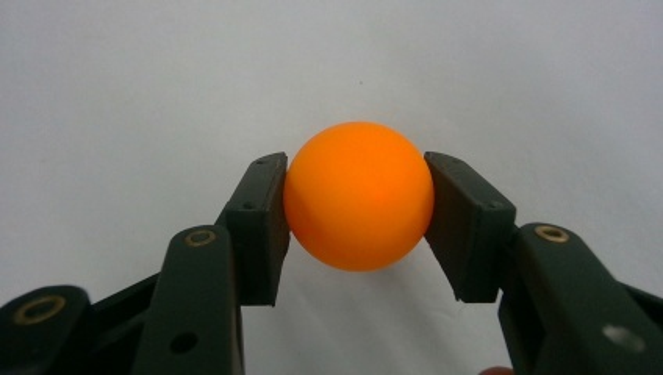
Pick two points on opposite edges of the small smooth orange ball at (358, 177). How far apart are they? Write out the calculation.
Real size ≈ 4.1 cm
Opposite edges: (358, 122), (358, 269)
Size in pixels = 269 − 122 = 147 px
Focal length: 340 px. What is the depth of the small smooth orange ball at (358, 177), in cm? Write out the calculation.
Depth = focal length × real size ÷ size in pixels = 340 × 4.1 ÷ 147 = 9.5 cm
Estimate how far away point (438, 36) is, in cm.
15.5
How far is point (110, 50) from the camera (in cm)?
15.8
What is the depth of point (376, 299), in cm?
13.3
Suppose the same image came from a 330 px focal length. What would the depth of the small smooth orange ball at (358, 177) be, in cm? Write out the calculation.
Depth = focal length × real size ÷ size in pixels = 330 × 4.1 ÷ 147 = 9.2 cm
